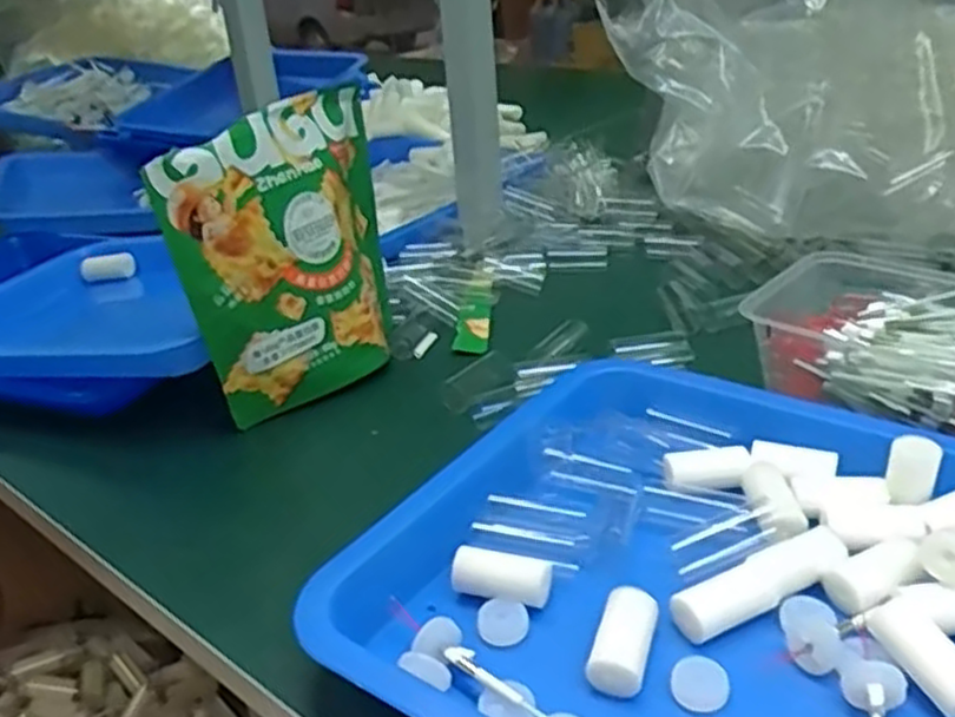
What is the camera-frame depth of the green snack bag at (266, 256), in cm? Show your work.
Edge pixels: (241, 116), (344, 388)
Actual size across the view ≈ 18.0 cm
Apparent size = √((344 - 241)² + (388 - 116)²) = 291 px
Focal length ≈ 850 px
Distance = focal length · actual size / apparent size = 850 · 18.0 / 291 = 52.6 cm
